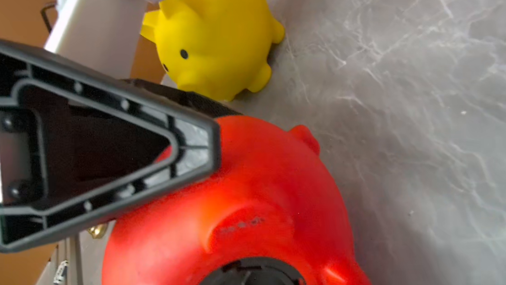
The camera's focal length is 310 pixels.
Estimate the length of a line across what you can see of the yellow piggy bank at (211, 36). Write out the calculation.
Physical span ≈ 10.7 cm
Opposite edges: (163, 68), (266, 1)
Span in pixels = √((266 - 163)² + (68 - 1)²) = 123 px
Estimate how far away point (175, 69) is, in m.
0.266
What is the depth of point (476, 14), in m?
0.167
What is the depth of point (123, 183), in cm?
10.1
